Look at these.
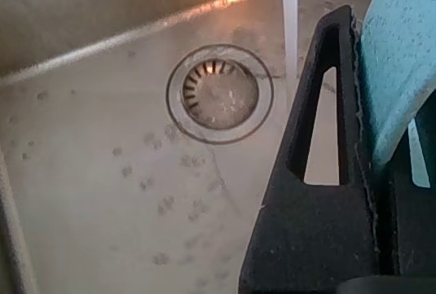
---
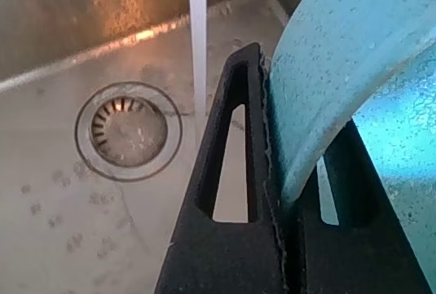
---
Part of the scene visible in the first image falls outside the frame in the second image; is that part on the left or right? Left
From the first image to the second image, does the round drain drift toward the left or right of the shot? Left
